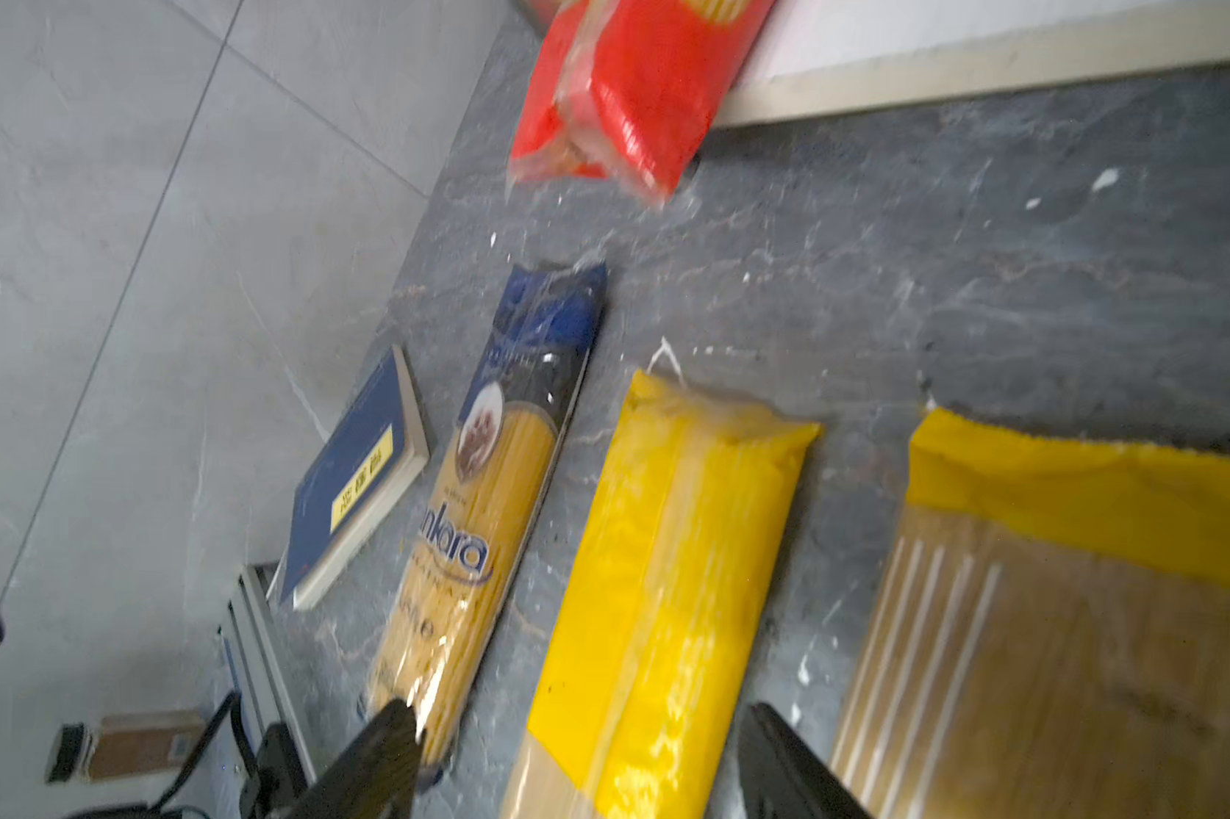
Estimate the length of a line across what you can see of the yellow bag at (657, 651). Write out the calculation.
True span ~ 8.0 cm
Endpoints: (557, 621), (743, 678)
Span in pixels = sqrt((743 - 557)**2 + (678 - 621)**2) = 195 px
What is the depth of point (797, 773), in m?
0.07
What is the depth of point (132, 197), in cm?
41.9
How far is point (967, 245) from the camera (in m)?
0.17
